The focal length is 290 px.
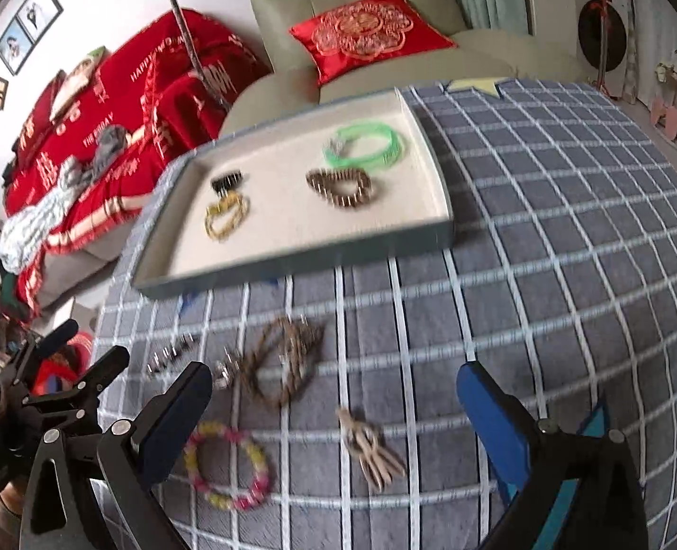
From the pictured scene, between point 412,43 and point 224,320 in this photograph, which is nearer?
point 224,320

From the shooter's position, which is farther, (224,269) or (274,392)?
(224,269)

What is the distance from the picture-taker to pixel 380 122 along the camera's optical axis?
29.5 cm

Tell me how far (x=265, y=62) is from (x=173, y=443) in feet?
5.504

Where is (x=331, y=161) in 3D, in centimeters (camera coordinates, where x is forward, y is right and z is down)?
(26.2, -0.6, -10.8)

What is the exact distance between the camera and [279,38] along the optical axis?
795mm

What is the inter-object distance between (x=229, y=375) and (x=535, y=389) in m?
0.201

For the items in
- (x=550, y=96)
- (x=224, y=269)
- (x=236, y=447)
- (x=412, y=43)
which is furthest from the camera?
(x=412, y=43)

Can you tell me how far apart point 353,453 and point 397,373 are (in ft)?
0.177

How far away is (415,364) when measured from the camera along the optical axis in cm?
16.1

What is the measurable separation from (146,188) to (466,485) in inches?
44.72

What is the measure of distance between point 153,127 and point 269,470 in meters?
0.941

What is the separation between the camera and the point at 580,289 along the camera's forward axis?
5.75 inches

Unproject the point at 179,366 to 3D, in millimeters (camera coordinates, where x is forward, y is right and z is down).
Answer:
(210, -133, 76)

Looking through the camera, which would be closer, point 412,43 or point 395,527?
point 395,527

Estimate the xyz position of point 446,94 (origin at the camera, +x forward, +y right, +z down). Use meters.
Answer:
(0.304, 0.138, -0.231)

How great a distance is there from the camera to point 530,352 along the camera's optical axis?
0.141 m

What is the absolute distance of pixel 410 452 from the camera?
13.5 centimetres

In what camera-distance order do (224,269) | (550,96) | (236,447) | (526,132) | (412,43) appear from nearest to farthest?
(236,447) < (224,269) < (526,132) < (550,96) < (412,43)

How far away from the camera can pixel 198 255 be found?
268 millimetres

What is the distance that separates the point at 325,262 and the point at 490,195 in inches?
5.59

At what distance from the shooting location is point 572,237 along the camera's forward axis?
16.5cm

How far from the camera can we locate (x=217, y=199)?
308 millimetres
